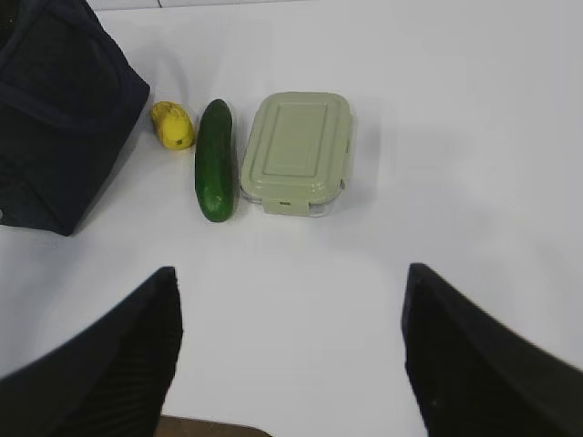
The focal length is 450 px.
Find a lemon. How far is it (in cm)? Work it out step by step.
Pixel: (174, 124)
Endpoints: (165, 101), (182, 151)
Span in pixels = √((182 − 165)² + (151 − 101)²) = 53 px
True span ≈ 6.0 cm
Depth = focal length × true span ÷ span in pixels = 450 × 6.0 ÷ 53 = 50.9 cm
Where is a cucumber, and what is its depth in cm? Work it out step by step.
Pixel: (216, 159)
Endpoints: (195, 161), (235, 161)
Span in pixels = 235 − 195 = 40 px
True span ≈ 4.3 cm
Depth = focal length × true span ÷ span in pixels = 450 × 4.3 ÷ 40 = 48.4 cm
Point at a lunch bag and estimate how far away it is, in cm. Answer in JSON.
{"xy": [59, 119], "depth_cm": 42.9}
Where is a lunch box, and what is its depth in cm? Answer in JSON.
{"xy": [298, 150], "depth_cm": 43.9}
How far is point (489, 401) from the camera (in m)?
0.07
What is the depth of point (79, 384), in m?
0.07
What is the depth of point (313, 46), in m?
0.60
